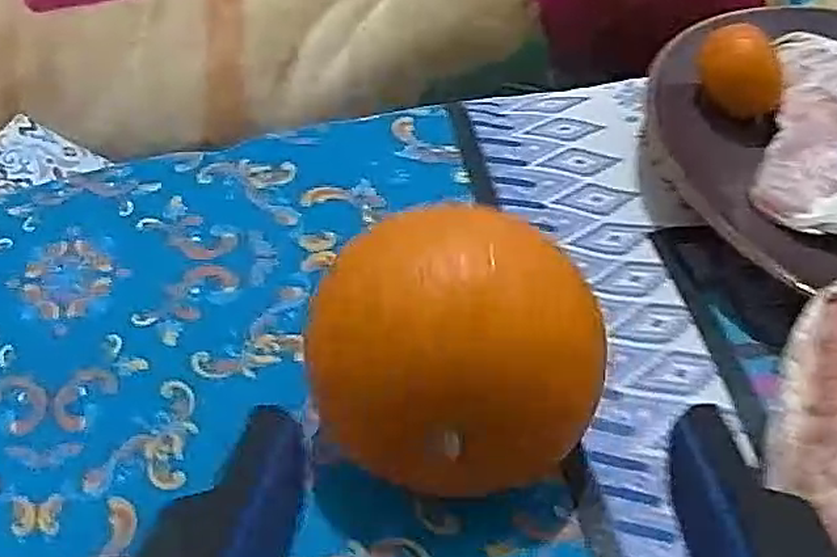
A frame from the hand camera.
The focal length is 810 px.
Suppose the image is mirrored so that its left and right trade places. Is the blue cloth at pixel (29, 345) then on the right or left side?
right

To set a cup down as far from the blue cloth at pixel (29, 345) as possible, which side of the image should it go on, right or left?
right

